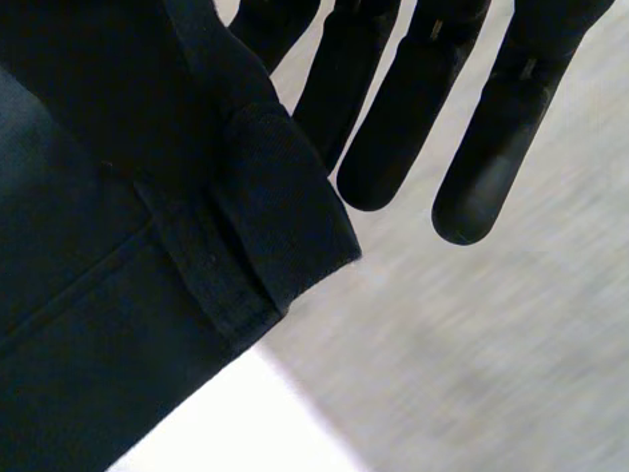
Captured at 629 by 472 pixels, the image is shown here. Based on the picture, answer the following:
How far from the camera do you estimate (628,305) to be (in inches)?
20.87

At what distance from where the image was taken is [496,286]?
0.562m

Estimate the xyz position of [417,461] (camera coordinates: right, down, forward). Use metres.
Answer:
(0.113, 0.250, 0.588)

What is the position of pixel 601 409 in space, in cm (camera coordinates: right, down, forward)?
(29.0, 17.6, 54.0)

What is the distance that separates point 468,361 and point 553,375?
0.279 ft

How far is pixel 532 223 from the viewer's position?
54.9 cm

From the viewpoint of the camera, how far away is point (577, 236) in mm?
538

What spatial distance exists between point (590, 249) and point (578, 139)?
111 mm

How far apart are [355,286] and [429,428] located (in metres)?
0.174

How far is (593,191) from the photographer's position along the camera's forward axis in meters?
0.531

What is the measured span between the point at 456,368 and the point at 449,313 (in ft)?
0.196

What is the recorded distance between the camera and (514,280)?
1.827 feet

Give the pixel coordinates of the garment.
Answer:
(10, 310)

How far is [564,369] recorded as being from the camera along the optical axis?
54.8 cm

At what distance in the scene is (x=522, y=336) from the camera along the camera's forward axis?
0.557m
